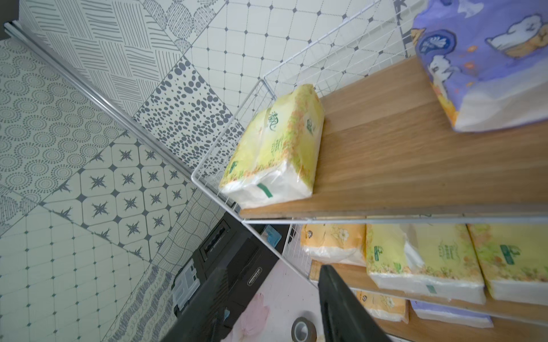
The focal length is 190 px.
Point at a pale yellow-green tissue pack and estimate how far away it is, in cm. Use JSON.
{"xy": [269, 175], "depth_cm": 16.0}
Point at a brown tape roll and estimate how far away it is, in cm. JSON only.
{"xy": [303, 329], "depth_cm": 46.5}
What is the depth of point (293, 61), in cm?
40.7
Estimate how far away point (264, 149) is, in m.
0.18
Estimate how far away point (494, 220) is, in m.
0.10
